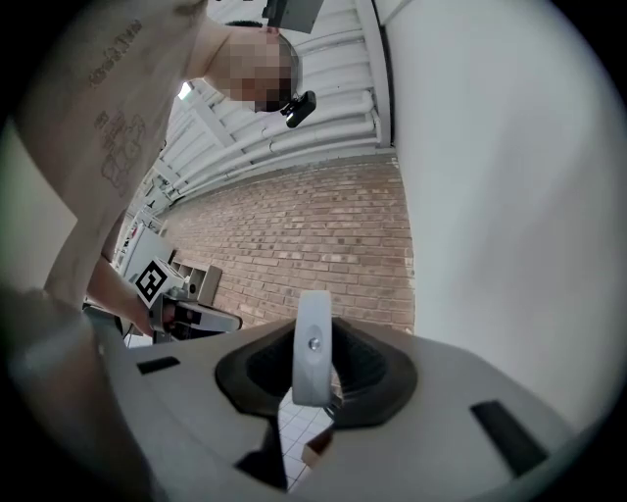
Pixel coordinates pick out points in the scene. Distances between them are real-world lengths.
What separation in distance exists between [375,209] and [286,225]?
0.67 m

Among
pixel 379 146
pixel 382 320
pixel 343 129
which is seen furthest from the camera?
pixel 379 146

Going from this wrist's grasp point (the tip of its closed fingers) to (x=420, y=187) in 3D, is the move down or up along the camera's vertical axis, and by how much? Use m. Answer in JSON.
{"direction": "up", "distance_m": 0.356}

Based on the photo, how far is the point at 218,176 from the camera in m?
1.77

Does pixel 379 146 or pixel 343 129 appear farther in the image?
pixel 379 146

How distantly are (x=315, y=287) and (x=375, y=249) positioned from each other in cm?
41.5

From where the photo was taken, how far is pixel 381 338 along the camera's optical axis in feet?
0.22

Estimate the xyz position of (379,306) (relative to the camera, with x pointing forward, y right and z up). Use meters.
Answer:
(0.696, 0.318, -0.289)

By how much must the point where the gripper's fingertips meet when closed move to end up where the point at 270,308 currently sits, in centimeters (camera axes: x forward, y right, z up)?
(77.5, -28.7, -31.9)

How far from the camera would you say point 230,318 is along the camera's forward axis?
20.1 centimetres

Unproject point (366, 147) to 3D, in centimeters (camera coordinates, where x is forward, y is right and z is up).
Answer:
(123.2, 48.3, 99.5)

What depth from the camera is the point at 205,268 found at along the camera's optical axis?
1061mm

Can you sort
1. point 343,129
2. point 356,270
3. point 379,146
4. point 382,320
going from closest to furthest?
point 382,320, point 356,270, point 343,129, point 379,146

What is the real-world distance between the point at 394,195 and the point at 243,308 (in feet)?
4.37

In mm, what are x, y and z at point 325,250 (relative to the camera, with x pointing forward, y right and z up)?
(930, 54, -4)

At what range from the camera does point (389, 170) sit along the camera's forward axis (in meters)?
1.06

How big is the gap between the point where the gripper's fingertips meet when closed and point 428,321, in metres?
0.59

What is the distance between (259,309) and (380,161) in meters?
1.52

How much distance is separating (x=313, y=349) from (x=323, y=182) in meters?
1.31

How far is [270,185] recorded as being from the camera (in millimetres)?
1472

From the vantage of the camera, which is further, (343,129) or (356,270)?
(343,129)

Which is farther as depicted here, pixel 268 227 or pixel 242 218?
pixel 242 218

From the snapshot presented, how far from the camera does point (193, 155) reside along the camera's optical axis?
6.102 feet

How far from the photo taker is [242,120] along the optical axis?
133.2cm

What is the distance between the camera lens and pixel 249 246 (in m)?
1.17

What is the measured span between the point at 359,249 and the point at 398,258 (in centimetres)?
23.0

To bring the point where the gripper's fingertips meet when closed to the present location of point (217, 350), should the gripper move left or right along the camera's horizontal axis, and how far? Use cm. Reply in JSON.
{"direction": "left", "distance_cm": 3.7}
